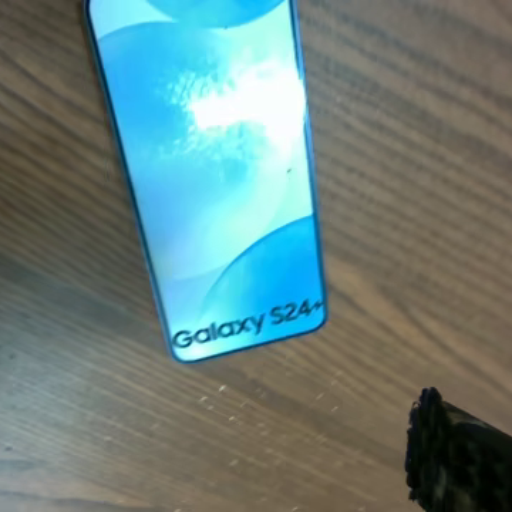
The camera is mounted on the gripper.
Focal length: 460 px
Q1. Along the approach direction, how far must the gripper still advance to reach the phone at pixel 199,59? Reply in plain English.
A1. About 11.5 cm, forward only.

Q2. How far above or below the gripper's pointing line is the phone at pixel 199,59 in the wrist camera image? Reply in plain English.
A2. Around 6.3 cm up, I think.

